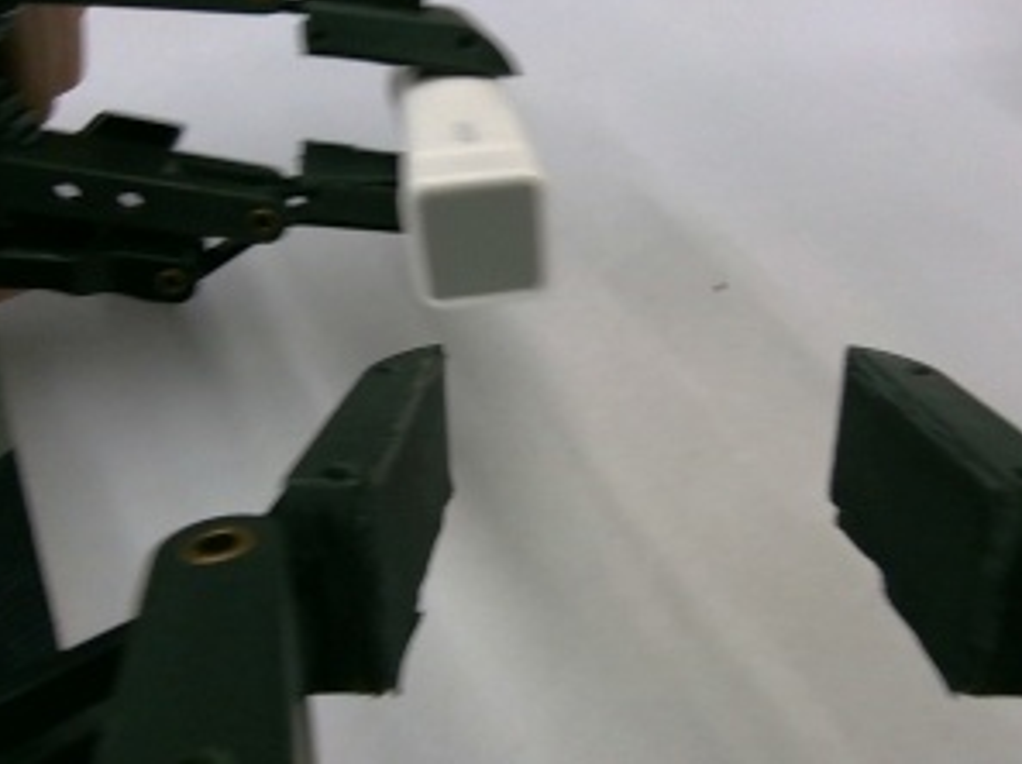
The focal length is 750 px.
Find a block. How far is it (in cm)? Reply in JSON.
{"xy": [473, 204], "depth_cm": 11.5}
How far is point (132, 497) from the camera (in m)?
0.194
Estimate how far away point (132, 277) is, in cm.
14.8
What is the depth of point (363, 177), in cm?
15.1
